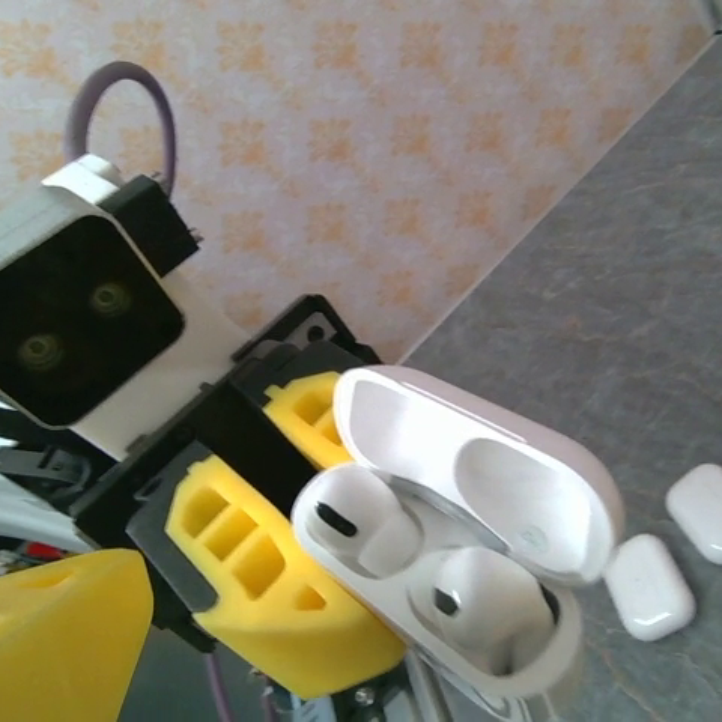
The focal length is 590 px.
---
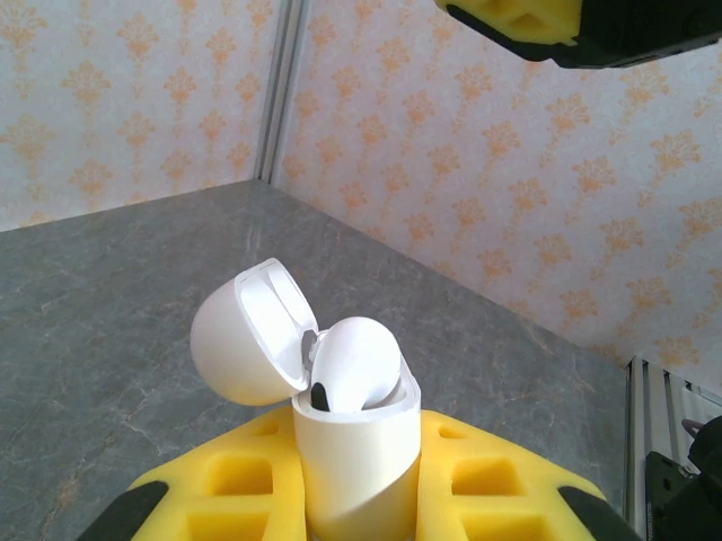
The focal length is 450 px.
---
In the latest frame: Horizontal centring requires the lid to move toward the right.
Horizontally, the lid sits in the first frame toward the right.
